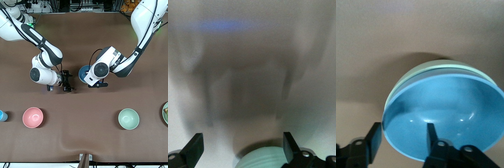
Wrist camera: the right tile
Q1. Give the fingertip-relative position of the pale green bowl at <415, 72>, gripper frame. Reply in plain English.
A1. The pale green bowl at <415, 72> is 0.013 meters right, 0.071 meters up and 0.013 meters back.

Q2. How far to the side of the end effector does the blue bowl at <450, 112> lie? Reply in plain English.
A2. For the blue bowl at <450, 112>: 0.061 meters right.

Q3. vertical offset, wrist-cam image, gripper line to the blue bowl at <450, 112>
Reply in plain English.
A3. Approximately 0.013 meters up.

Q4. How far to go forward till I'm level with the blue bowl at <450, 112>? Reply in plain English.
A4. 0.041 meters in the pointing direction.

